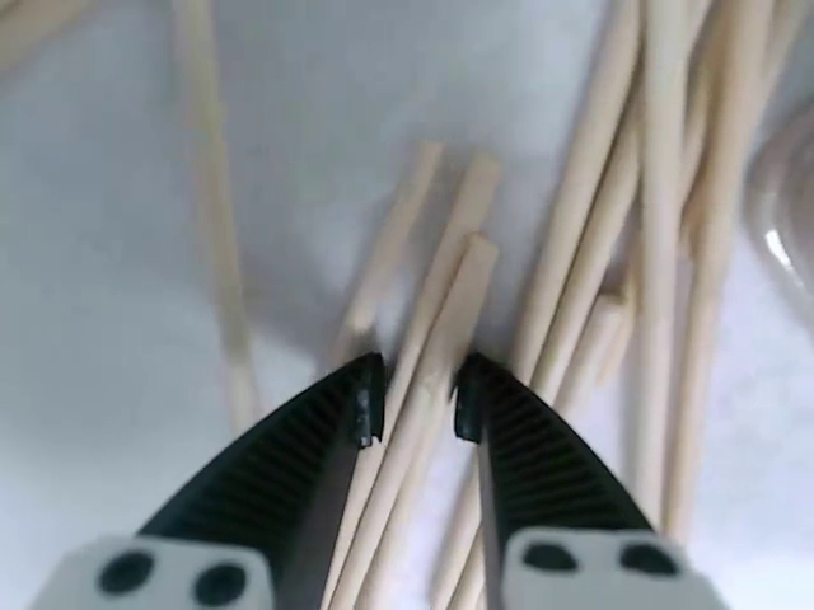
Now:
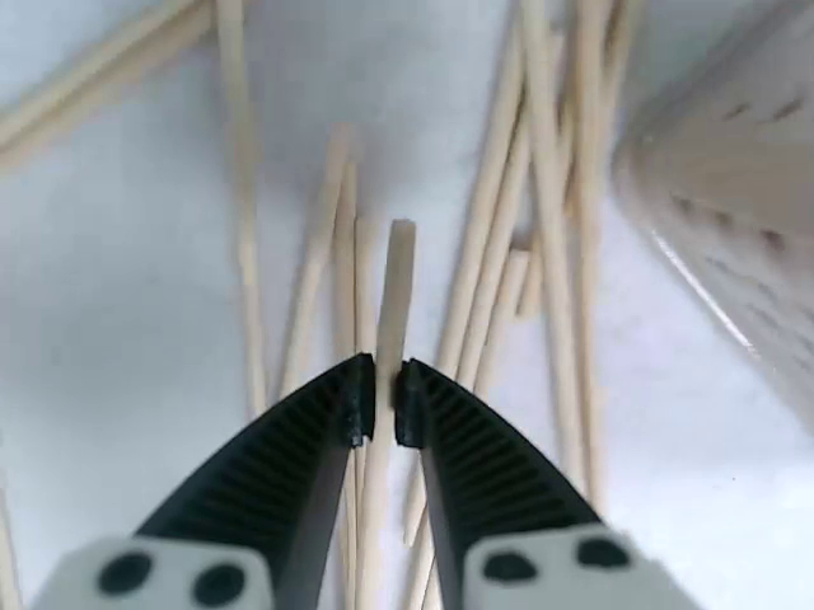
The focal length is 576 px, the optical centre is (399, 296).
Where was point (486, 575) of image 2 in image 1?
on the gripper
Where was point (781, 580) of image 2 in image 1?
out of view
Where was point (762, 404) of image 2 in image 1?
out of view
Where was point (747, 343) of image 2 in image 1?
out of view
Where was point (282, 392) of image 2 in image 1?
hidden
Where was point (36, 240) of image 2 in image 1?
out of view
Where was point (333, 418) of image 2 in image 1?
on the gripper
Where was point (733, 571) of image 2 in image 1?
out of view
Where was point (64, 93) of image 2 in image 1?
out of view
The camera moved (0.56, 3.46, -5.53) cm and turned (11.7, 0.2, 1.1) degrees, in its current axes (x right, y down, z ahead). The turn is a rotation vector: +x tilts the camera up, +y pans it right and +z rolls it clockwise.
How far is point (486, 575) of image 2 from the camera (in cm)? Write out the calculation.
Match in image 1: it moves with the camera, so can't triangulate
Depth by eye ≈ 7.4 cm
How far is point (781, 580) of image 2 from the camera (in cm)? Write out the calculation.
Match in image 1: out of view, so can't triangulate
Depth by eye ≈ 19.5 cm
